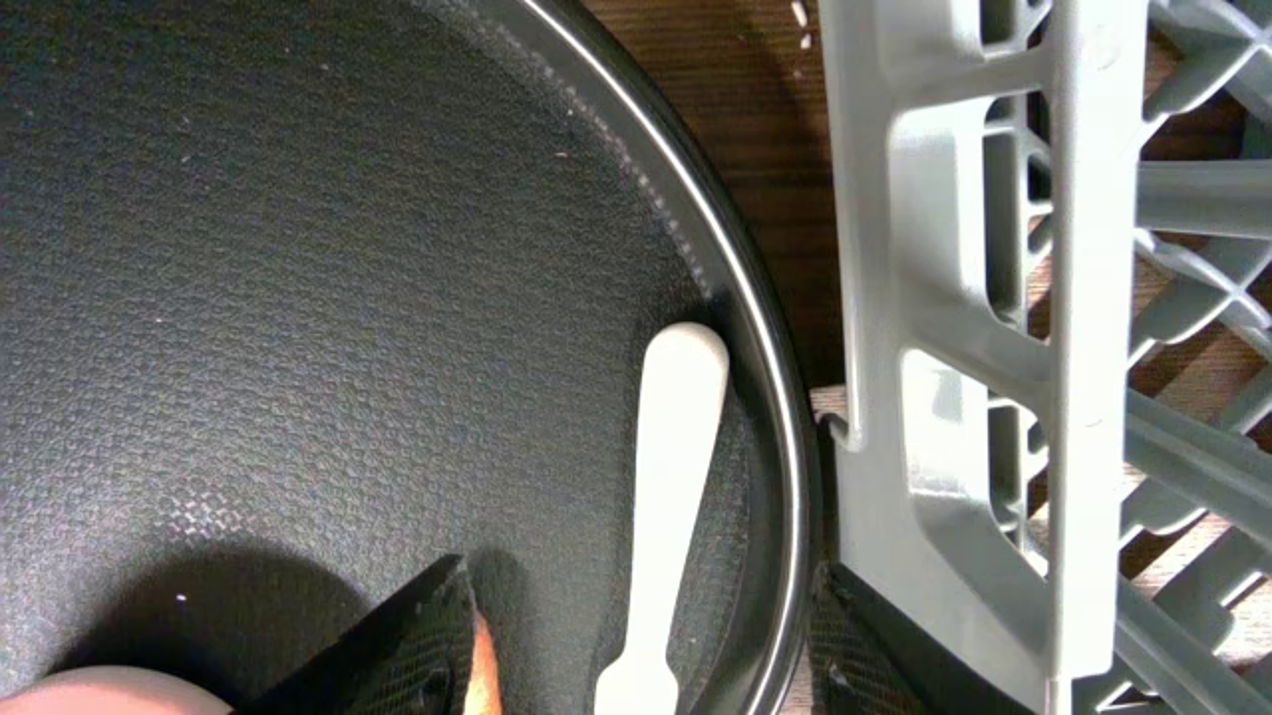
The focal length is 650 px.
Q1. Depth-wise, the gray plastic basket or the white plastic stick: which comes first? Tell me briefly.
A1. Going with the gray plastic basket.

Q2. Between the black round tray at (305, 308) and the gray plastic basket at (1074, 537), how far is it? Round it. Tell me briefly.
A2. Roughly 0.18 m.

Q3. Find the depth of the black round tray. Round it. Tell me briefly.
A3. That's 0.18 m.

